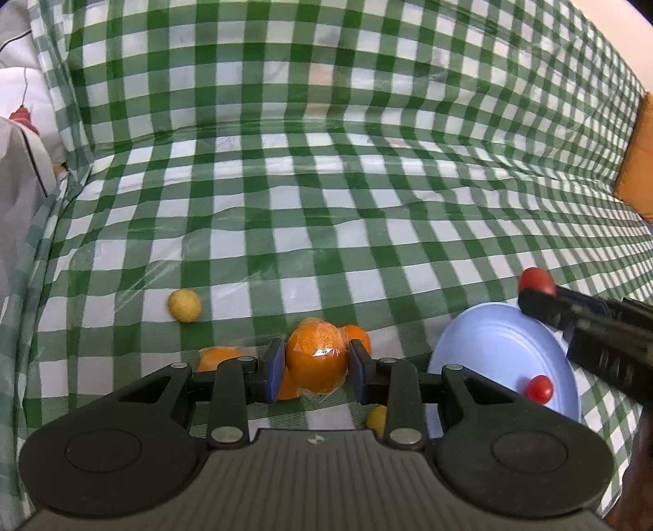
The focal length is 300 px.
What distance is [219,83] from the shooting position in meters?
0.317

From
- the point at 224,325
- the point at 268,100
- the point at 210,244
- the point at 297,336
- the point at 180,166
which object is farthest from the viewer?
the point at 268,100

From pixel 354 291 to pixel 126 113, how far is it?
36.1cm

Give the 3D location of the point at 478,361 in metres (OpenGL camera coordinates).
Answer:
(0.147, -0.082, -0.243)

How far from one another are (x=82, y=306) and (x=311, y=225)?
9.22 inches

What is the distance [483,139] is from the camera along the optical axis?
1.542 ft

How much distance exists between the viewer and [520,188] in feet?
1.359

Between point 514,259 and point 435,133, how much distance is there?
253mm

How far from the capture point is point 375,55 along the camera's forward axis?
0.335 metres

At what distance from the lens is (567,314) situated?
11.8 centimetres

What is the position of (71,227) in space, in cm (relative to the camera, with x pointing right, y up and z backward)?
(-27.8, 5.1, -25.3)

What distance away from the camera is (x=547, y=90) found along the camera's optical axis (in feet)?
1.282

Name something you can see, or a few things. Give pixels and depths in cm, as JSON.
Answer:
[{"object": "blue plate", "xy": [482, 347], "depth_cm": 25.0}, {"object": "wrapped orange", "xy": [317, 360], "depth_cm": 13.4}]

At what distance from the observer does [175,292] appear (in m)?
0.220

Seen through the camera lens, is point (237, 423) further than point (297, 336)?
No

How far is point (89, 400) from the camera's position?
0.167 meters

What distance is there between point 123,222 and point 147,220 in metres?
0.028
